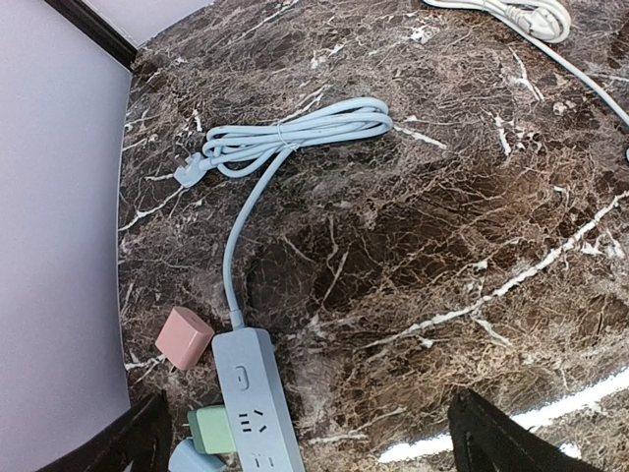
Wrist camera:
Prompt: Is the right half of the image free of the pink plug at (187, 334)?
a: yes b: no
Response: a

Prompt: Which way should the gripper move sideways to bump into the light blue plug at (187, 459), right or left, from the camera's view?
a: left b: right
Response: a

